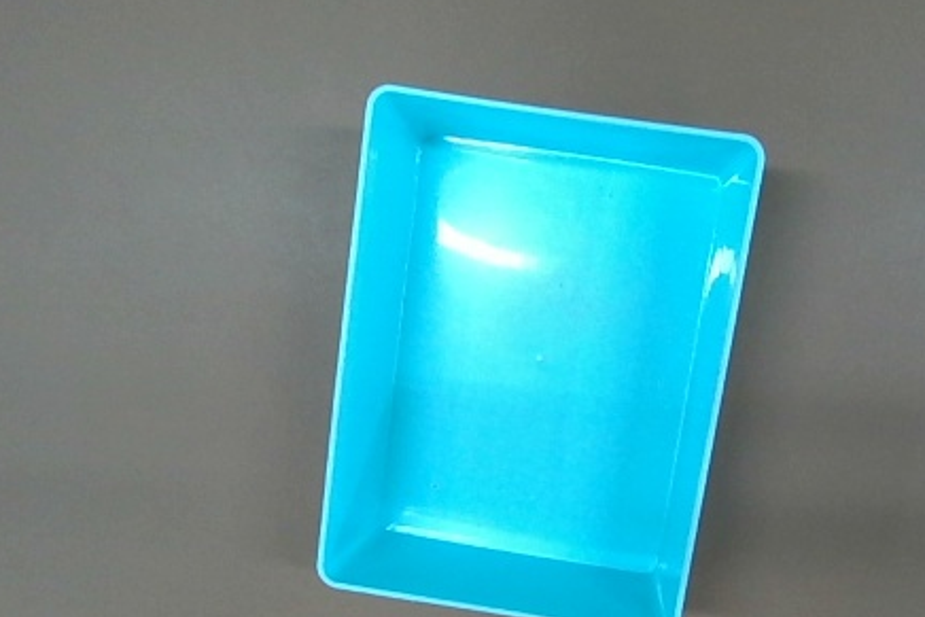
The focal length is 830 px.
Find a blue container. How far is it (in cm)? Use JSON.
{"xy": [537, 361], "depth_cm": 61.1}
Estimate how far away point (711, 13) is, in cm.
56.8
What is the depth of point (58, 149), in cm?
60.3
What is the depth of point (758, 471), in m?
0.617
